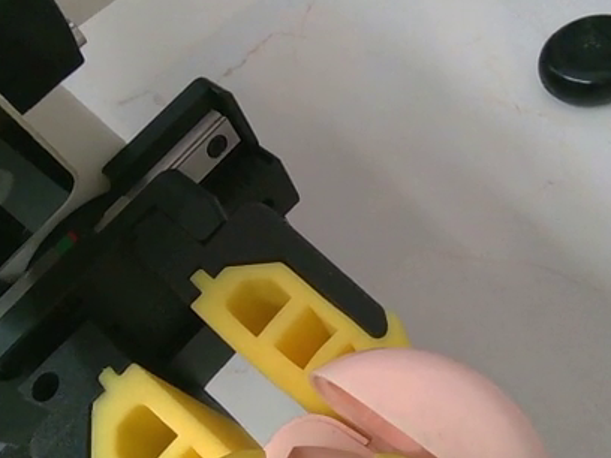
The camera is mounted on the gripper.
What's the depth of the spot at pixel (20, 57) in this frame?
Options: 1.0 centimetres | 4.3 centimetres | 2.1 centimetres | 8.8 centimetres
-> 8.8 centimetres
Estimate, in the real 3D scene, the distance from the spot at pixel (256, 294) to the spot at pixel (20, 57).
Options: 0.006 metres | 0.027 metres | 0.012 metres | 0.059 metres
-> 0.059 metres
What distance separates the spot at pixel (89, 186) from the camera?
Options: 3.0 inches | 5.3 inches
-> 5.3 inches
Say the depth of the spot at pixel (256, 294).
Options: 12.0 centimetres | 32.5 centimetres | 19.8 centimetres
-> 12.0 centimetres
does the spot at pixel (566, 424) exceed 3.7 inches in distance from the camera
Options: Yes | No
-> Yes
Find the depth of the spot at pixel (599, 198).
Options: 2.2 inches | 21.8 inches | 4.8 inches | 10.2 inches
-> 10.2 inches
